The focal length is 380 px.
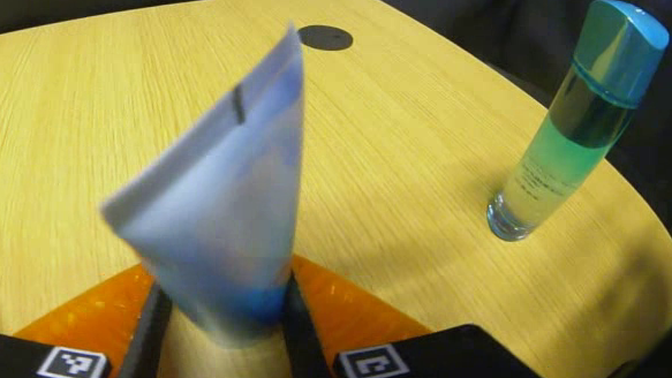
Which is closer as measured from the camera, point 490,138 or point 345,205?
point 345,205

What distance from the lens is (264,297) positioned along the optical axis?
0.349 ft

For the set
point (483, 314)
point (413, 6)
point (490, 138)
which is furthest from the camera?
point (413, 6)

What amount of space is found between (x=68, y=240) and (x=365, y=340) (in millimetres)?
141

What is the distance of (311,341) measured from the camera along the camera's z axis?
0.316ft

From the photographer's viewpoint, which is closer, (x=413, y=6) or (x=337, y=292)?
(x=337, y=292)

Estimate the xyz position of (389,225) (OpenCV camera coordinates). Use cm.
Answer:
(2.8, 2.2, 18.9)

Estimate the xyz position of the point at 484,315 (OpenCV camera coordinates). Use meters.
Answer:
(0.077, 0.074, 0.163)

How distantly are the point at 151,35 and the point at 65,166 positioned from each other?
17.8cm

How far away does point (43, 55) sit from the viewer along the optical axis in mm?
220

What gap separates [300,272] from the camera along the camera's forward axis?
0.136 m

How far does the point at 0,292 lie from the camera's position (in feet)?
0.362

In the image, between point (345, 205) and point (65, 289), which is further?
point (345, 205)

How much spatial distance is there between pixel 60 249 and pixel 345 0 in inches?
15.83

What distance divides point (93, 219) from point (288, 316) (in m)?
0.111

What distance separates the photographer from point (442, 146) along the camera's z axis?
0.774ft

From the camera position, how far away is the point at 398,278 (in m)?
0.170

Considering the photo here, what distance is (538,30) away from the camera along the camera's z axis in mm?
502

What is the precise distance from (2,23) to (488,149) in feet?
1.554

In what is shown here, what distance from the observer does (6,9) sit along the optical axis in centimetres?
21.2

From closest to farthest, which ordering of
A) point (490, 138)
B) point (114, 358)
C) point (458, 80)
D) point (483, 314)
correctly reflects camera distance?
point (114, 358)
point (483, 314)
point (490, 138)
point (458, 80)

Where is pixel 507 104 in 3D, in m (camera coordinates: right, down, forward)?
(0.152, -0.070, 0.286)

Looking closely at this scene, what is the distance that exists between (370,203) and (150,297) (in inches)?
4.81
